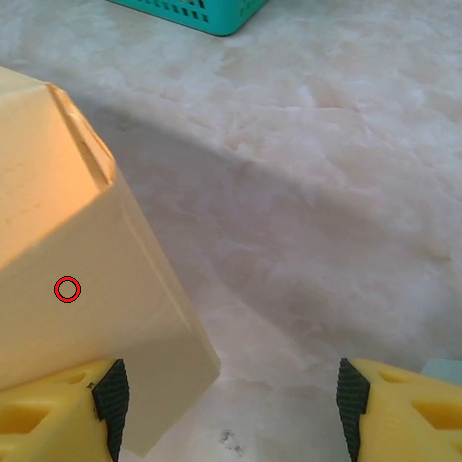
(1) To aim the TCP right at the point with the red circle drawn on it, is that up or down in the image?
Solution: Up, in its own frame.
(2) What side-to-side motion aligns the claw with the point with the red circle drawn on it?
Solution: That's 3.6 centimetres left.
